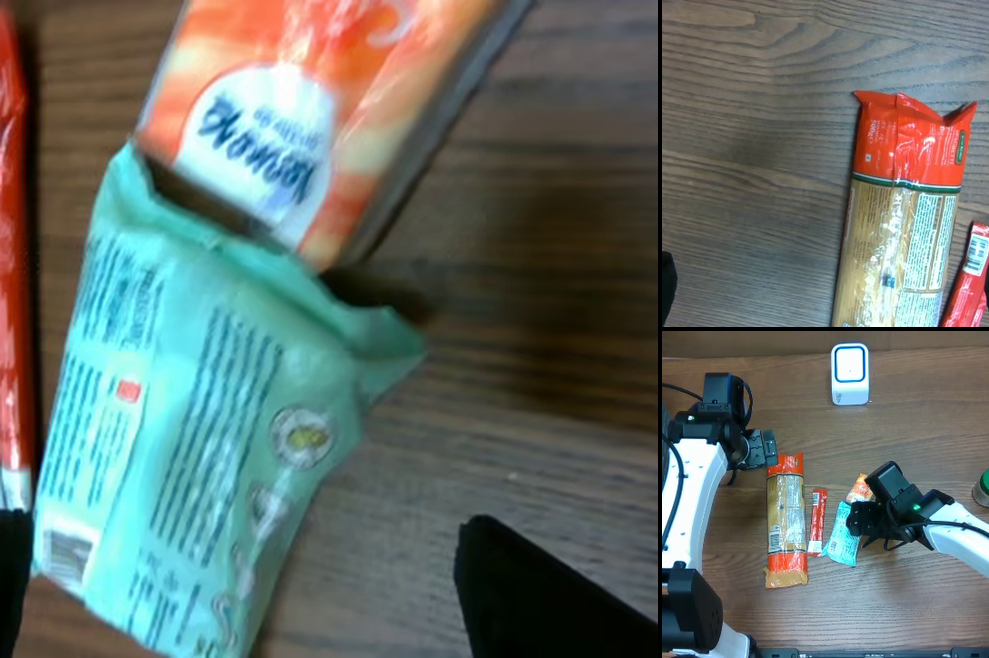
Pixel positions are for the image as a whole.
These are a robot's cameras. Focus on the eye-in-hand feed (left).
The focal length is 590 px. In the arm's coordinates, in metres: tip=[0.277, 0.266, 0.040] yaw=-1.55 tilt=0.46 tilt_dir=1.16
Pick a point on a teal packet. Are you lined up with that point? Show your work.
Teal packet: pixel (189, 439)
Spot straight below the gripper: (298, 476)
Gap right in the picture: about -0.025 m
Gap up in the picture: about 0.003 m
Picture right, in the arm's axes = (cos(yaw), sin(yaw)) = (cos(-1.55), sin(-1.55)) = (0.021, -1.000)
Picture up, in the arm's axes = (-sin(yaw), cos(yaw)) = (1.000, 0.021)
Move = gap right * picture right + gap up * picture up = -0.025 * (0.021, -1.000) + 0.003 * (1.000, 0.021) = (0.002, 0.025) m
New position = tip + move = (0.277, 0.266) + (0.002, 0.025) = (0.279, 0.291) m
Length of the move = sqrt(0.002^2 + 0.025^2) = 0.025 m
Lined up (within 0.02 m)? 0.025 >= 0.02, so no
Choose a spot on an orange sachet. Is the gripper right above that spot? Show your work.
Orange sachet: pixel (306, 101)
Spot straight below the gripper: (298, 476)
Gap right in the picture: about -0.001 m
Gap up in the picture: about 0.069 m
Picture right, in the arm's axes = (cos(yaw), sin(yaw)) = (cos(-1.55), sin(-1.55)) = (0.021, -1.000)
Picture up, in the arm's axes = (-sin(yaw), cos(yaw)) = (1.000, 0.021)
Move = gap right * picture right + gap up * picture up = -0.001 * (0.021, -1.000) + 0.069 * (1.000, 0.021) = (0.069, 0.002) m
New position = tip + move = (0.277, 0.266) + (0.069, 0.002) = (0.346, 0.268) m
Length of the move = sqrt(0.069^2 + 0.002^2) = 0.069 m
Lined up (within 0.02 m)? 0.069 >= 0.02, so no
